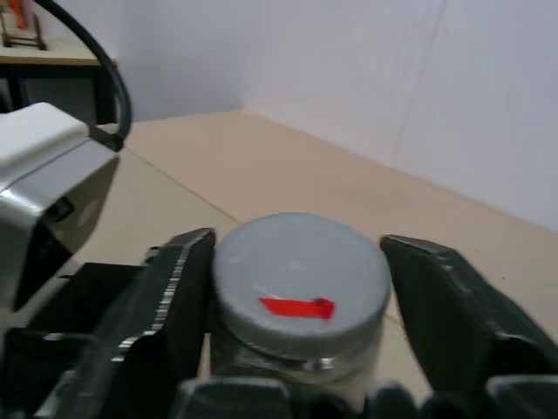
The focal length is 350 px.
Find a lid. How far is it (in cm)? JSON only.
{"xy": [302, 279], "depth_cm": 8.3}
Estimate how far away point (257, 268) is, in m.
0.09
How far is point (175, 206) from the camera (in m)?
0.42
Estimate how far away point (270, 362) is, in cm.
7.2
